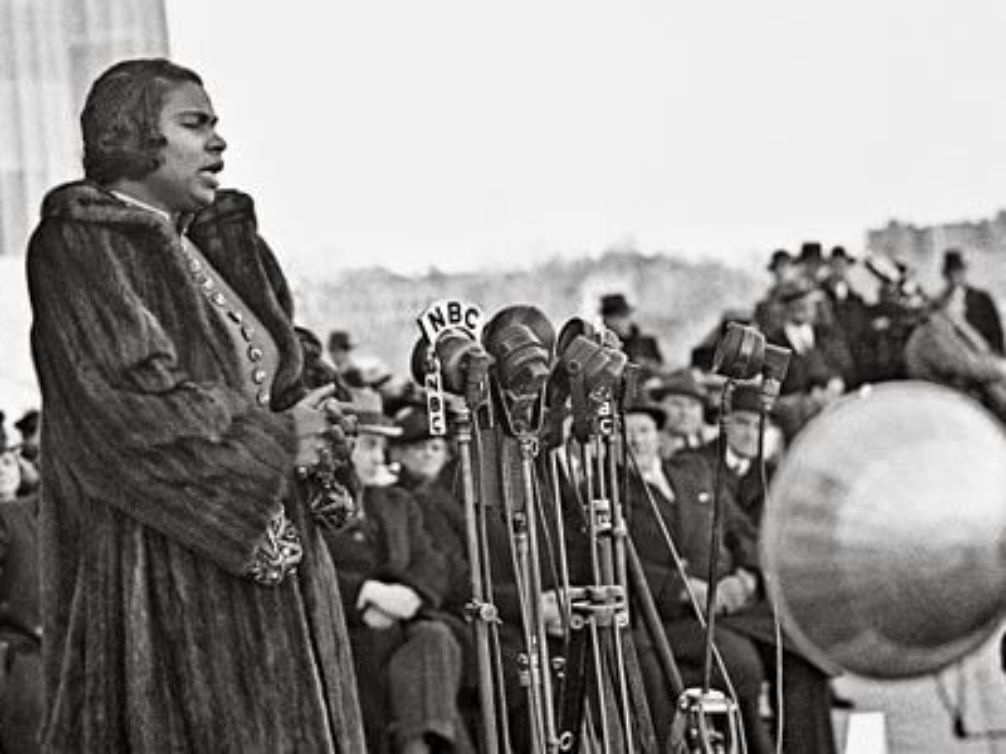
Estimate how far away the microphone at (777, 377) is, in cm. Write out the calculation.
Edges: (777, 345), (773, 411)
True size parallel to the image plane: about 13.5 cm
Size in pixels = sqrt((777 - 773)^2 + (411 - 345)^2) = 66 px
Focal length: about 2260 px
Depth = focal length * true size / size in pixels = 2260 * 13.5 / 66 = 462.3 cm
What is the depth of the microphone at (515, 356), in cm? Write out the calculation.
Edges: (519, 304), (519, 398)
True size parallel to the image plane: about 17.6 cm
Size in pixels = 398 - 304 = 94 px
Depth = focal length * true size / size in pixels = 2260 * 17.6 / 94 = 423.1 cm
